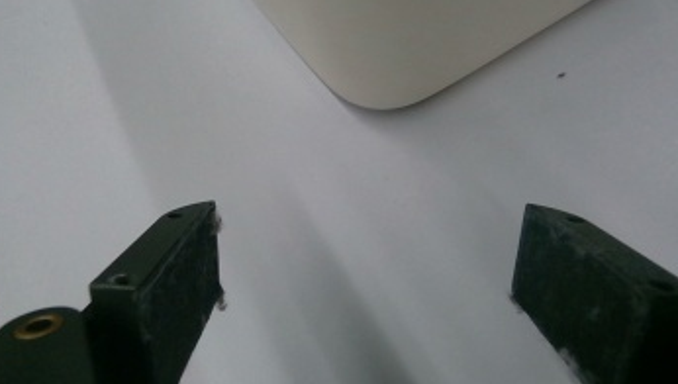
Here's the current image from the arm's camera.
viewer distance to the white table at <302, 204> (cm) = 18
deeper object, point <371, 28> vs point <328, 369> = point <371, 28>
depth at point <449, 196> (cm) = 17
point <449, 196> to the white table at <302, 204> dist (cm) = 6
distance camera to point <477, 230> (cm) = 16
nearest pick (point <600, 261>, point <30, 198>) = point <600, 261>
